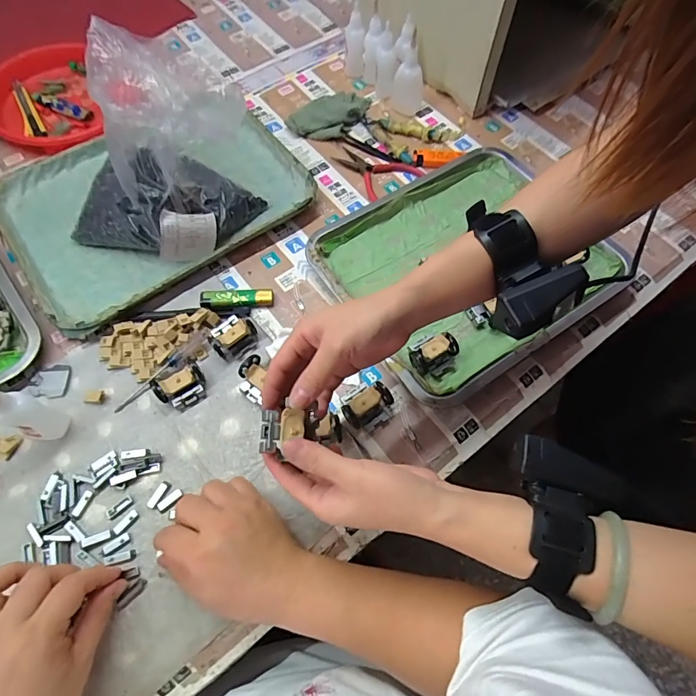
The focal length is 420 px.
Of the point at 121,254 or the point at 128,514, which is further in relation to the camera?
the point at 121,254

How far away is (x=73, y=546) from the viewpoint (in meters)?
0.38

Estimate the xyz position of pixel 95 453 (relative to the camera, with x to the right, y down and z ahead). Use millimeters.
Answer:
(-246, 103, 421)

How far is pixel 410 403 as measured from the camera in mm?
437

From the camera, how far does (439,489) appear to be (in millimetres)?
282

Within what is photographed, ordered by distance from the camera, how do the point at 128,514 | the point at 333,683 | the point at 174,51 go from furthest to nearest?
the point at 174,51 > the point at 128,514 > the point at 333,683

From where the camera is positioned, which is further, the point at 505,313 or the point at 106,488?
the point at 106,488

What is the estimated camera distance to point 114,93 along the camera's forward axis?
38.6 cm

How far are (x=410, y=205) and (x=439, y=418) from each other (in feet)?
0.94

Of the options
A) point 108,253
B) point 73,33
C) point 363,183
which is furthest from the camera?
point 73,33

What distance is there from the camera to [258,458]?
41.5 centimetres

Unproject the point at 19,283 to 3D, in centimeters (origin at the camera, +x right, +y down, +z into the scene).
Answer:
(-38.4, -7.5, 50.8)

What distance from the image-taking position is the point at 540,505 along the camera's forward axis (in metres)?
0.27

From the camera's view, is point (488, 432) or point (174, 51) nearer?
point (488, 432)

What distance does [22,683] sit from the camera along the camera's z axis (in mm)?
283

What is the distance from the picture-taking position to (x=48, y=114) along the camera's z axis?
0.63 m

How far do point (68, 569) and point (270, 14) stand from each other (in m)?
0.88

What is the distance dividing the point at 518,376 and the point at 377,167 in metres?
0.34

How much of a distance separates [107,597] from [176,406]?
0.551 feet

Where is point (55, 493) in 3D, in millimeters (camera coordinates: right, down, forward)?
(-272, 135, 400)

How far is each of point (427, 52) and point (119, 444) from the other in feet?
2.16

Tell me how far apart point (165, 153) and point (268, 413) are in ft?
0.96

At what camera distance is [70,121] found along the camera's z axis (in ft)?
2.03
